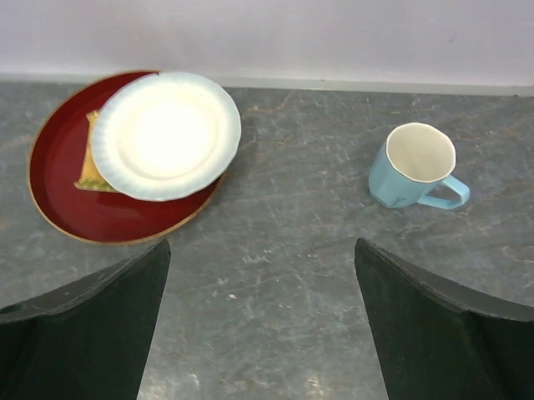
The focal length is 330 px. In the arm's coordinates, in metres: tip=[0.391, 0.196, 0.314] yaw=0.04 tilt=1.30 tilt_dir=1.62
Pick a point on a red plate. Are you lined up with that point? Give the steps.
Red plate: pixel (95, 217)
Going straight down, the gripper lands at: (267, 315)
Gap right in the picture ≈ -0.248 m
Gap up in the picture ≈ 0.135 m
Picture right, in the arm's axes = (cos(yaw), sin(yaw)) = (cos(0.04), sin(0.04)) = (0.999, 0.040)
Picture up, in the arm's axes = (-sin(yaw), cos(yaw)) = (-0.040, 0.999)
Move = gap right × picture right + gap up × picture up = -0.248 × (0.999, 0.040) + 0.135 × (-0.040, 0.999) = (-0.253, 0.125) m
New position = tip + move = (0.391, 0.196) + (-0.253, 0.125) = (0.138, 0.321) m
Length of the move = √((-0.253)² + 0.125²) = 0.282 m
Lined up (within 0.02 m)? 0.282 ≥ 0.02, so no
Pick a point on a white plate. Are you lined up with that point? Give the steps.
White plate: pixel (165, 137)
Going straight down, the gripper lands at: (267, 315)
Gap right in the picture ≈ -0.147 m
Gap up in the picture ≈ 0.244 m
Picture right, in the arm's axes = (cos(yaw), sin(yaw)) = (cos(0.04), sin(0.04)) = (0.999, 0.040)
Picture up, in the arm's axes = (-sin(yaw), cos(yaw)) = (-0.040, 0.999)
Move = gap right × picture right + gap up × picture up = -0.147 × (0.999, 0.040) + 0.244 × (-0.040, 0.999) = (-0.157, 0.238) m
New position = tip + move = (0.391, 0.196) + (-0.157, 0.238) = (0.234, 0.434) m
Length of the move = √((-0.157)² + 0.238²) = 0.285 m
Lined up (within 0.02 m)? 0.285 ≥ 0.02, so no
